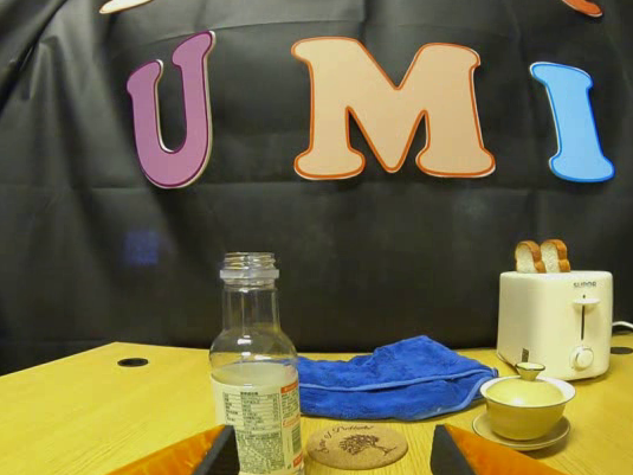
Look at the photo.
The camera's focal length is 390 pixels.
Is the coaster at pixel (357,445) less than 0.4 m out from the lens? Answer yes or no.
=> Yes
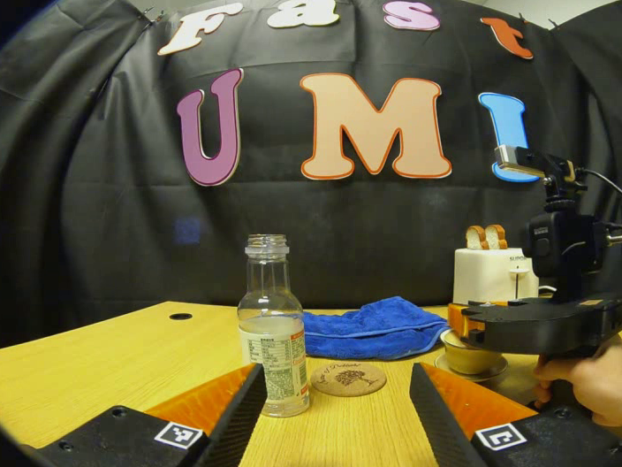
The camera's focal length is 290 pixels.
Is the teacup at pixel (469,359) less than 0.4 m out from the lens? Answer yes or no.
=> Yes
